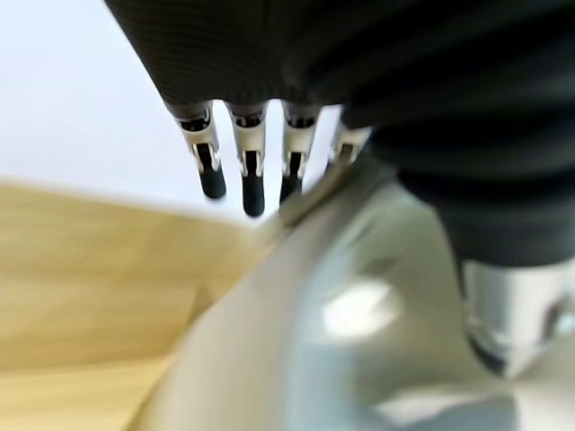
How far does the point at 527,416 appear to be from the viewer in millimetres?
93

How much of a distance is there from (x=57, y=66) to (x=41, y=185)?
64mm

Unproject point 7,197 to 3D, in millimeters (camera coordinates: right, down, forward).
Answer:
(-134, -16, 131)

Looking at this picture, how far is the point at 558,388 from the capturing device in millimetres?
91

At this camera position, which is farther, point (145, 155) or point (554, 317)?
point (145, 155)

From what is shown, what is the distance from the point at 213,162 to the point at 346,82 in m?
0.12

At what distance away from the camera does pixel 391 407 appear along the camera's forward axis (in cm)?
8.0

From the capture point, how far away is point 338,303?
0.299 ft

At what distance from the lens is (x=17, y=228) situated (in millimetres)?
111

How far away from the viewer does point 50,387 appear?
101 millimetres

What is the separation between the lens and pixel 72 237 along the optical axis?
12.0 cm

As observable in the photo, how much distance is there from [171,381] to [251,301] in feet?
0.15

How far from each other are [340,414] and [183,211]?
0.14 meters

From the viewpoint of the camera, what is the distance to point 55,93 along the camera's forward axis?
14.5 centimetres

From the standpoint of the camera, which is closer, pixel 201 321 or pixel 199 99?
pixel 199 99

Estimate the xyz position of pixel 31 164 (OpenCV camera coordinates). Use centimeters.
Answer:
(-12.8, -3.3, 13.7)

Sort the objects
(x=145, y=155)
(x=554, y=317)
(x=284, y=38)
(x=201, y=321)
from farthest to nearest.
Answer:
(x=145, y=155) → (x=201, y=321) → (x=554, y=317) → (x=284, y=38)

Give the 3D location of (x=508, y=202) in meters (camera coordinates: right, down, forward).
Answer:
(0.031, -0.004, 0.041)

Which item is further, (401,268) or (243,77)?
(401,268)

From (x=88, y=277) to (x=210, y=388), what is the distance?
0.07 m

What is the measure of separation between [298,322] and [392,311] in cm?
4.9

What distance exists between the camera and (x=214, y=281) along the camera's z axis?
0.15m

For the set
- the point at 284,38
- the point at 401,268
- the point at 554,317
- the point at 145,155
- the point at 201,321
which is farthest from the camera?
the point at 145,155
